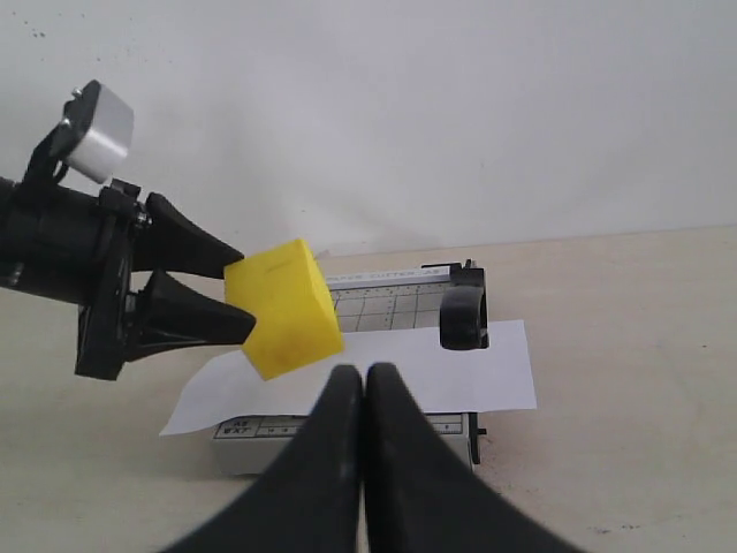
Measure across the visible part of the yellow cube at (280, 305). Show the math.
Physical span ≈ 7.9 cm
Endpoints: (261, 252), (302, 366)
Apparent span = √((302 - 261)² + (366 - 252)²) = 121 px
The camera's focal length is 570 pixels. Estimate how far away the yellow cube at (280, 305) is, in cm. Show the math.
Distance = focal length × physical span / apparent span = 570 × 7.9 / 121 = 37.2 cm
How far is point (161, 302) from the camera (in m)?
0.30
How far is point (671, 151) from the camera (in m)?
0.60
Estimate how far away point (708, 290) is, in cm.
51.8
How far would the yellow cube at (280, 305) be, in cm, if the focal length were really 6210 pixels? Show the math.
Distance = focal length × physical span / apparent span = 6210 × 7.9 / 121 = 405.4 cm
